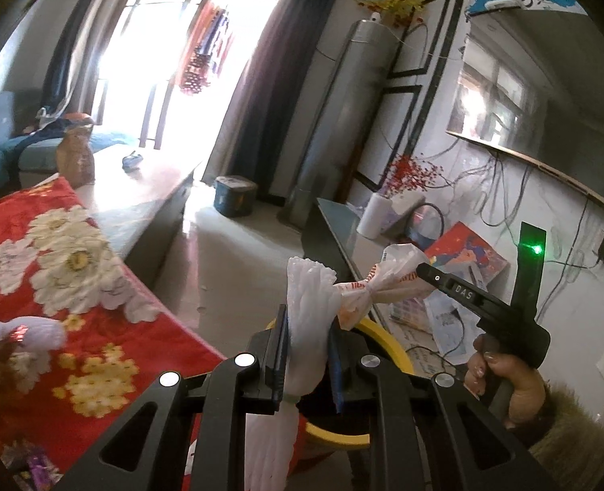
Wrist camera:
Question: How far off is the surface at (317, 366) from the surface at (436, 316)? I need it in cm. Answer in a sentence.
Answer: The real-world distance between the surface at (436, 316) and the surface at (317, 366) is approximately 67.1 centimetres.

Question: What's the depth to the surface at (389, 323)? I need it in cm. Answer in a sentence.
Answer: The distance between the camera and the surface at (389, 323) comes out to 59.0 centimetres.

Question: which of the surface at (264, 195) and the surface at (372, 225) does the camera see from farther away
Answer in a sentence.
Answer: Of the surface at (264, 195) and the surface at (372, 225), the one with the larger depth is the surface at (264, 195).

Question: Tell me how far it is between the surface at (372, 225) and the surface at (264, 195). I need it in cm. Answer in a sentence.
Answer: From the surface at (372, 225) to the surface at (264, 195) it is 129.9 centimetres.

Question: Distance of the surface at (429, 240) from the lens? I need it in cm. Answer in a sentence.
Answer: The picture puts the surface at (429, 240) at a depth of 96.5 centimetres.

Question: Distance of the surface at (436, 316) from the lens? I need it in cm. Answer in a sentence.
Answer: The surface at (436, 316) is at a depth of 62.4 centimetres.

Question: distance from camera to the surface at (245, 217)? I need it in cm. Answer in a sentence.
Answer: The surface at (245, 217) appears at a camera distance of 187.0 centimetres.

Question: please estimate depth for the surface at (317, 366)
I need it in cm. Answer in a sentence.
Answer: From the viewpoint of this photo, the surface at (317, 366) is 9.7 centimetres away.

